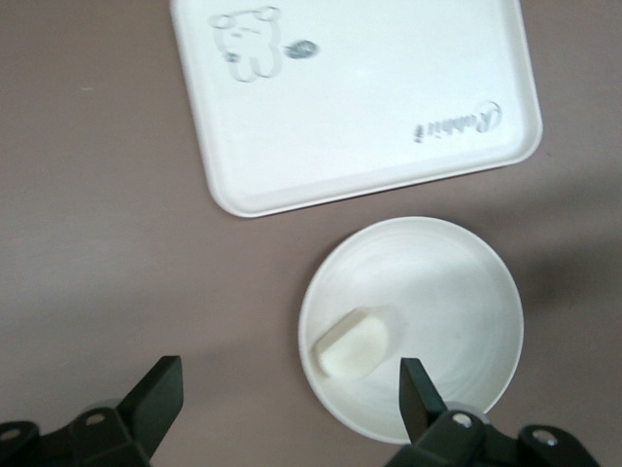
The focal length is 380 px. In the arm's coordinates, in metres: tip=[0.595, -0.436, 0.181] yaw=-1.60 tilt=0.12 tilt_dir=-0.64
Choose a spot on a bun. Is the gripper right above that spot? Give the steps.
Bun: pixel (354, 342)
Spot straight below the gripper: (289, 308)
Gap right in the image ≈ 0.053 m
Gap up in the image ≈ -0.024 m
Image right, in the arm's axes = (cos(yaw), sin(yaw)) = (cos(-1.60), sin(-1.60)) = (-0.029, -1.000)
Image up, in the arm's axes = (-sin(yaw), cos(yaw)) = (1.000, -0.029)
Move = gap right × image right + gap up × image up = 0.053 × (-0.029, -1.000) + (-0.024) × (1.000, -0.029) = (-0.026, -0.052) m
Goal = tip + move = (0.595, -0.436) + (-0.026, -0.052) = (0.569, -0.488) m
Length of the move = √((-0.026)² + (-0.052)²) = 0.058 m
Lined up (within 0.02 m)? 0.058 ≥ 0.02, so no
